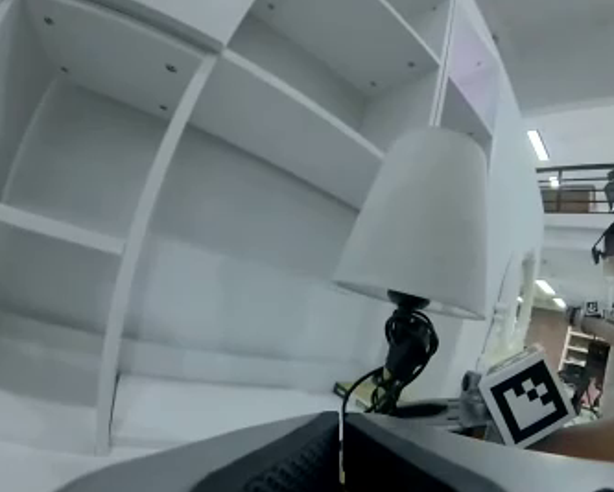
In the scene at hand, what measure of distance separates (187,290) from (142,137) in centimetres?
29.5

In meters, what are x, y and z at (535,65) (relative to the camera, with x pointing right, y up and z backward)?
(3.548, 3.063, -3.283)

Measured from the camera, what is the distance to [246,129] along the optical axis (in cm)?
48.1

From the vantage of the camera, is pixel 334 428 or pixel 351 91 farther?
pixel 351 91

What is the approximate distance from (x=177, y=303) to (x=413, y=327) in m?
0.448

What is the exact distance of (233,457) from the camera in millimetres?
67

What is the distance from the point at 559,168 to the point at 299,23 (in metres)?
4.490

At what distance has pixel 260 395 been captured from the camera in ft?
1.744

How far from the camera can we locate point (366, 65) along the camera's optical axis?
2.023 feet

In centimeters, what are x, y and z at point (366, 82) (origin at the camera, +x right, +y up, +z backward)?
(14.5, 43.2, -67.3)

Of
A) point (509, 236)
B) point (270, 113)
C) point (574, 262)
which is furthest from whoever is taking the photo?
point (574, 262)

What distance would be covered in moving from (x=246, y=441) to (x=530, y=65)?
225.34 inches

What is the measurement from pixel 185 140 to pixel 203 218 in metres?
0.153

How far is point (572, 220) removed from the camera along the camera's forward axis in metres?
2.616

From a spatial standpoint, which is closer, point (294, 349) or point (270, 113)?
point (270, 113)

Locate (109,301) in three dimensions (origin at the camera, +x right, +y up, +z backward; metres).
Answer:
(-0.356, -0.091, -0.446)

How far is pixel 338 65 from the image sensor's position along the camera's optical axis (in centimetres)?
64.7

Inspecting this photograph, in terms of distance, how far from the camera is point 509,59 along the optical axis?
3.506 meters

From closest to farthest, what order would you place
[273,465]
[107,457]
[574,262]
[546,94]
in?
[273,465]
[107,457]
[574,262]
[546,94]

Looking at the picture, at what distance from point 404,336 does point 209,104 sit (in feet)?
1.435

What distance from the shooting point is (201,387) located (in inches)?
19.17

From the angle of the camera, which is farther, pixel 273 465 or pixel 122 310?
pixel 122 310

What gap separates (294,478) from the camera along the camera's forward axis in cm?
6.9
